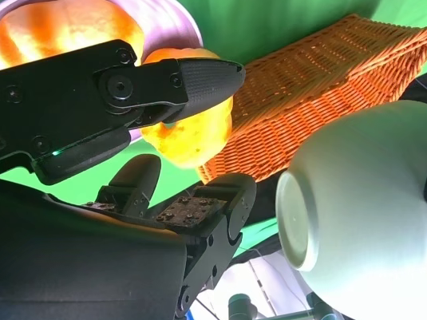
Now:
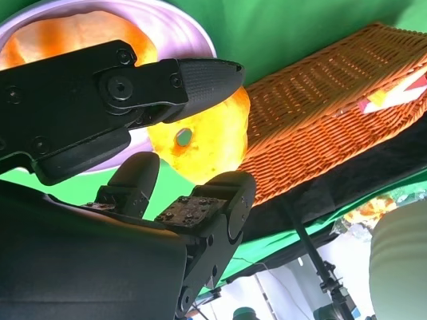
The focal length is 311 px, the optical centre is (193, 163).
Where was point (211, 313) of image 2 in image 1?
[207, 300]
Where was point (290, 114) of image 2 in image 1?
[276, 95]
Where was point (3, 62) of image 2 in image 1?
out of view
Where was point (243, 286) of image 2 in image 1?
[238, 274]
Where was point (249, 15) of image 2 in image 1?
[233, 0]
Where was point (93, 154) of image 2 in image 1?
on the gripper
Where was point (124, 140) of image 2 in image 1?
on the gripper
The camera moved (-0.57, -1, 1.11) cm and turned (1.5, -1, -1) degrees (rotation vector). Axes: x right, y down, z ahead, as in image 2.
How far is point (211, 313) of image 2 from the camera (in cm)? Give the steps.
In image 1: (207, 300)
Lens distortion: small
Corrected for the turn = (207, 300) rotated by (-1.5, 1, 1) degrees = (210, 310)
Shift in y = 310 - 313 = -3 px, too small to triangulate
Depth ≈ 176.3 cm
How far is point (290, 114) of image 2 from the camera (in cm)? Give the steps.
In image 1: (276, 95)
Lens distortion: small
Corrected for the turn = (276, 95) rotated by (-1.5, 1, 1) degrees = (282, 105)
Shift in y = 105 - 114 = -9 px, too small to triangulate
Depth ≈ 30.4 cm
